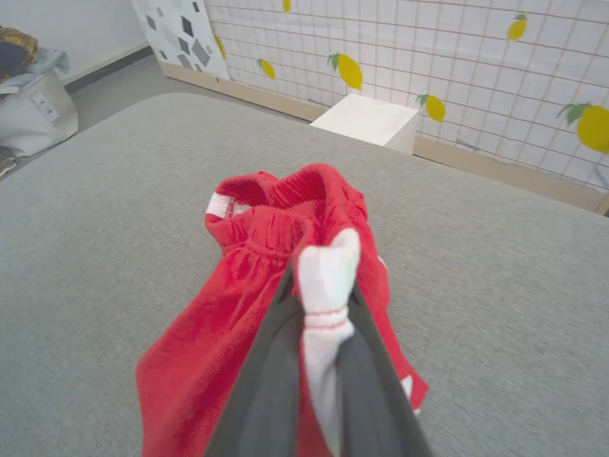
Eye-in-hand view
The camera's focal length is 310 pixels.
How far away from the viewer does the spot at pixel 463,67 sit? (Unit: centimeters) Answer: Estimated at 61.4 centimeters.
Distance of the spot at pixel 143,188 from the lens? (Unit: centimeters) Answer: 35.1 centimeters from the camera.
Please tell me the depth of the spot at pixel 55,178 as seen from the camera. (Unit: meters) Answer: It's about 0.405 meters away.
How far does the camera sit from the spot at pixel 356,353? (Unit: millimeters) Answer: The spot at pixel 356,353 sits about 67 millimeters away.
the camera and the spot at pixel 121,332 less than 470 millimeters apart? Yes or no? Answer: Yes.
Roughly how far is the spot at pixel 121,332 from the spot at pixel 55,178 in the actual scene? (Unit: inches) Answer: Somewhere around 11.3 inches.
